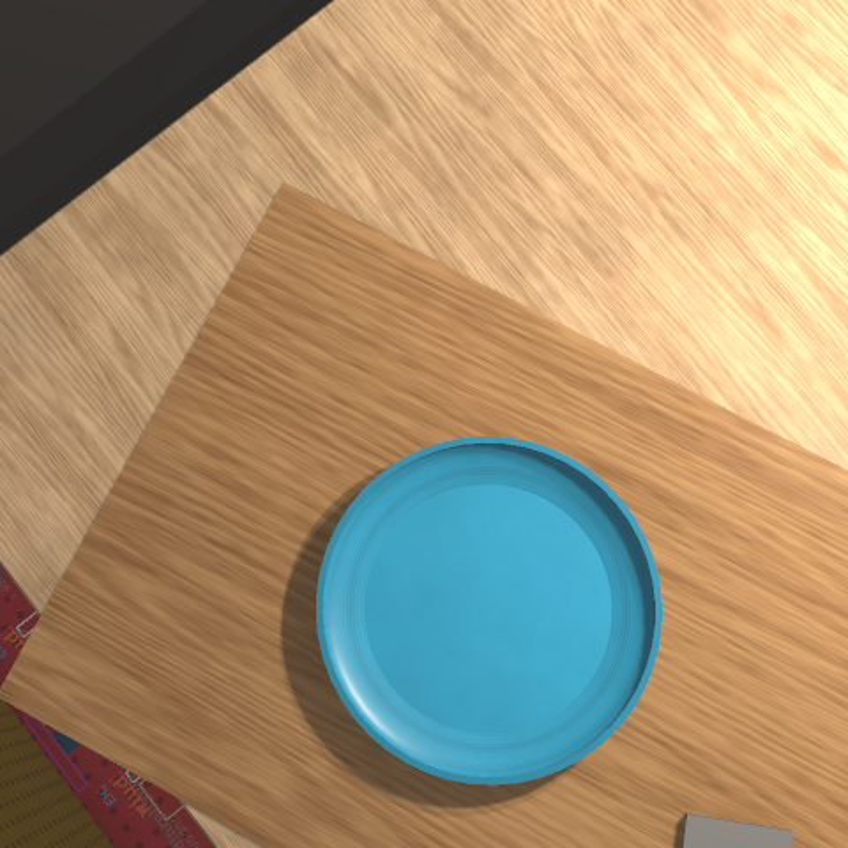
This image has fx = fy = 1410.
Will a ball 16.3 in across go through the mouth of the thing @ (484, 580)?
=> No.
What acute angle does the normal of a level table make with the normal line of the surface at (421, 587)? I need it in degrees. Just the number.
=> 0
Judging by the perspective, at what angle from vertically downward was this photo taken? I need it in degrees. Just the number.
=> 8
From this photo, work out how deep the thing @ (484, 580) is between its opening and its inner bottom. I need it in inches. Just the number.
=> 0.5
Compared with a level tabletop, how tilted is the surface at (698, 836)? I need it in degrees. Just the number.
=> 0
